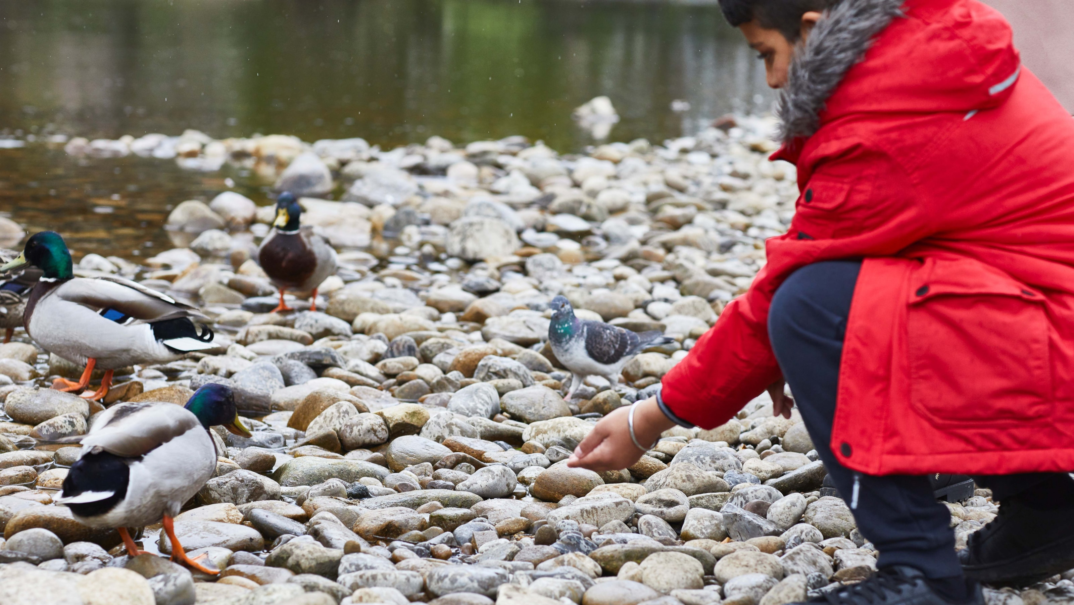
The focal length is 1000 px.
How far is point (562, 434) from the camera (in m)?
3.676
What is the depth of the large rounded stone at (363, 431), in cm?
356.2
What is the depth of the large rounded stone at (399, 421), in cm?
365.4
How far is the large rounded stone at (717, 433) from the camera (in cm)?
370.3
